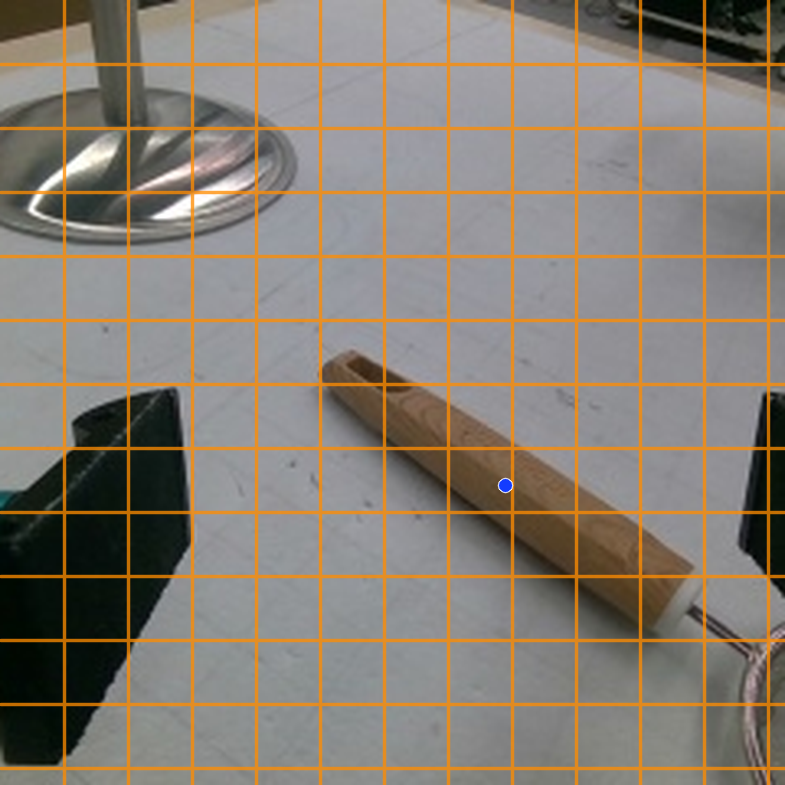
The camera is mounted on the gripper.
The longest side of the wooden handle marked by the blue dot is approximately 11.9cm.
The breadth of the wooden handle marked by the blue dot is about 2.0cm.
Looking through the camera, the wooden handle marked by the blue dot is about 18.5cm away.
